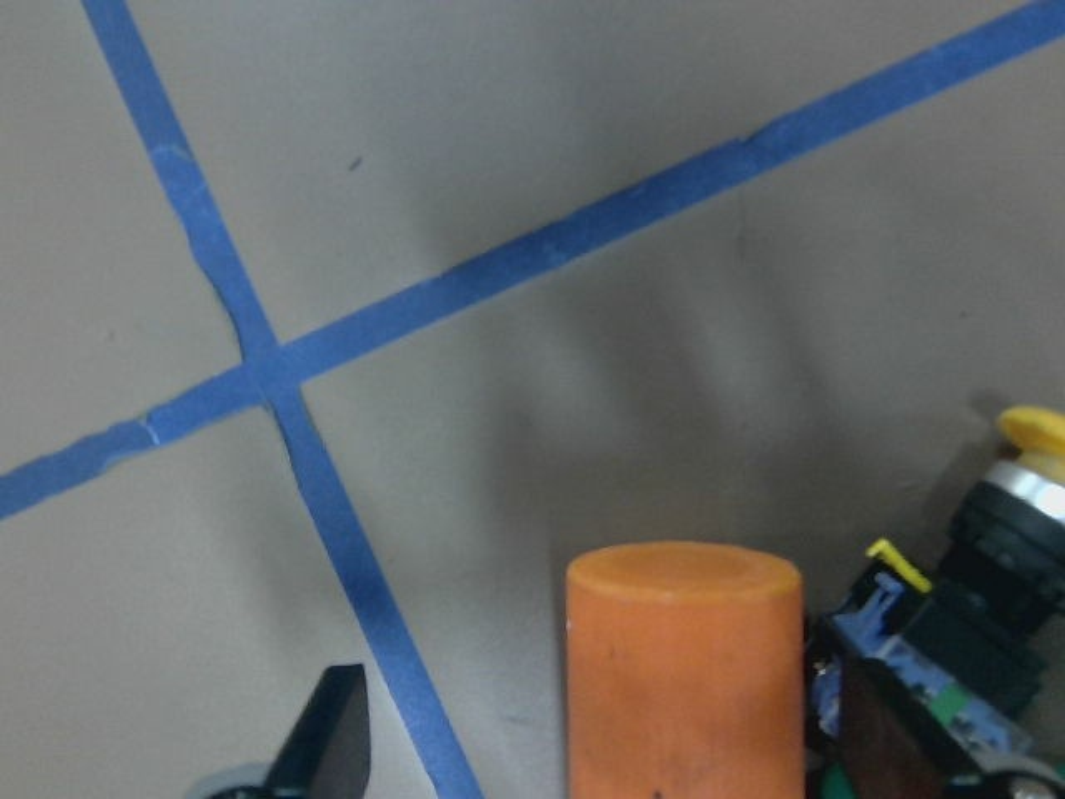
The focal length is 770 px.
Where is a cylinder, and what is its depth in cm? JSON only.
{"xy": [683, 628], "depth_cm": 13.5}
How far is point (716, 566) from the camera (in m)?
0.153
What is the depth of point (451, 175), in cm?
17.8
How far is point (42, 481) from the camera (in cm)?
18.4
